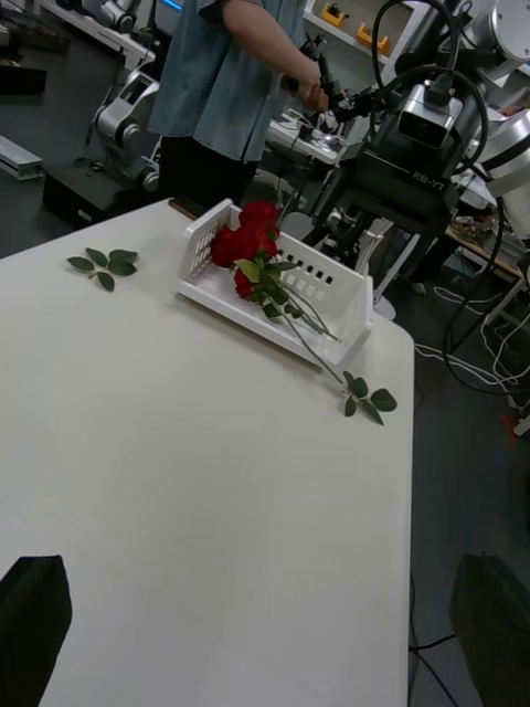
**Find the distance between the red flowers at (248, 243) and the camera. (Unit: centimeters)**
Estimated at 84.4 cm.

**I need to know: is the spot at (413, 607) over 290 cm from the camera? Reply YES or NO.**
NO

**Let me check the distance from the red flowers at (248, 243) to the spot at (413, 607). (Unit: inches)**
Roughly 52.1 in in a straight line.

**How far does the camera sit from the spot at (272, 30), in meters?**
Looks like 1.053 m.

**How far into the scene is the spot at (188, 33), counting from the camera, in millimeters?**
The spot at (188, 33) sits about 1113 mm away.

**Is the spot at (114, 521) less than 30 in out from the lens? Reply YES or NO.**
YES

